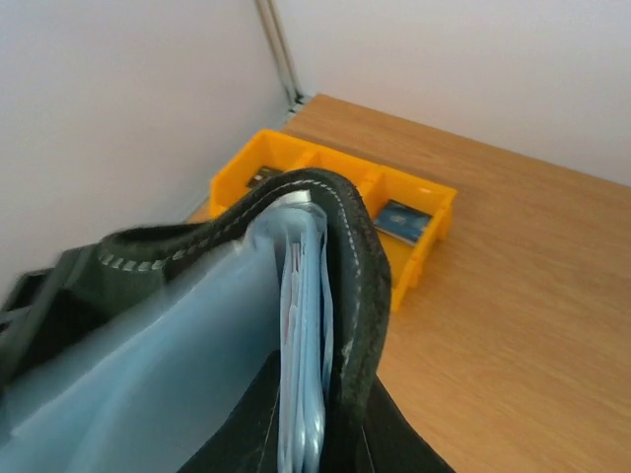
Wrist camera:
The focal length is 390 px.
please estimate depth for the spot at (220, 48)
(in inches) Digits only.
=> 27.6
What's the distance to the spot at (340, 109) from the camera position in inches? Digits only.
=> 31.4
distance from the spot at (406, 124) to the spot at (202, 173) in inches? Digits only.
=> 16.4
